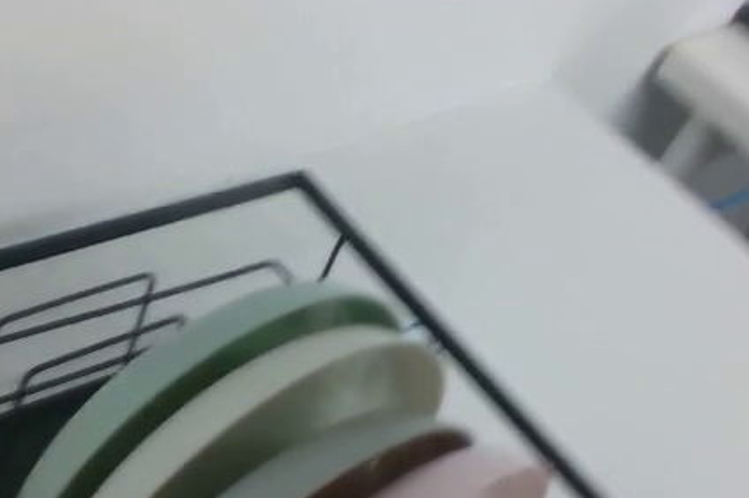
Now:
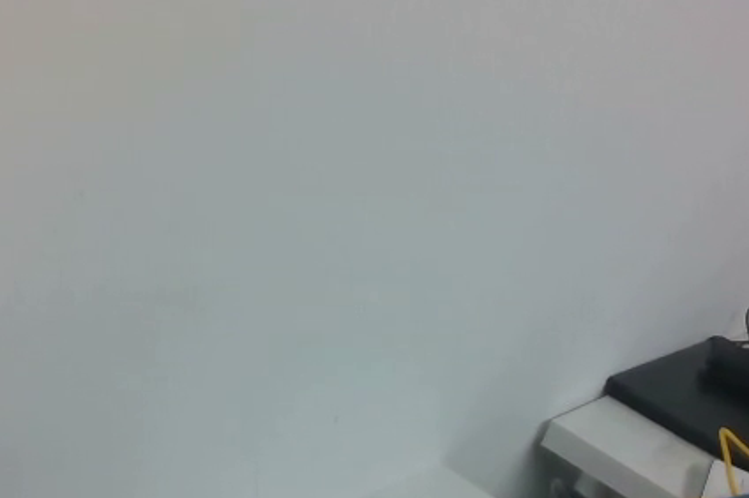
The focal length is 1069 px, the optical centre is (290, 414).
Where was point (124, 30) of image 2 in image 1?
out of view
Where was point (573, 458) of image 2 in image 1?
[691, 89]
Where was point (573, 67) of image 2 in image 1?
out of view
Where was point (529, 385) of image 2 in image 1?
out of view
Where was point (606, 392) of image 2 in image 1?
[740, 19]
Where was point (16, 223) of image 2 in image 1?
out of view
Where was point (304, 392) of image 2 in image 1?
out of view
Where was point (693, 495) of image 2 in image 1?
out of view
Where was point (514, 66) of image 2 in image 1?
out of view
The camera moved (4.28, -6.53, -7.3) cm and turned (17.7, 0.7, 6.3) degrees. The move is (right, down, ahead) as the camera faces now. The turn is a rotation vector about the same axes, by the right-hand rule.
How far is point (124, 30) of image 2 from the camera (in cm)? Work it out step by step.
In image 1: out of view, so can't triangulate
Depth by eye ≈ 49.1 cm
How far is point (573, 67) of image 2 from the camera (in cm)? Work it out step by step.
In image 1: out of view, so can't triangulate
Depth by eye ≈ 77.9 cm
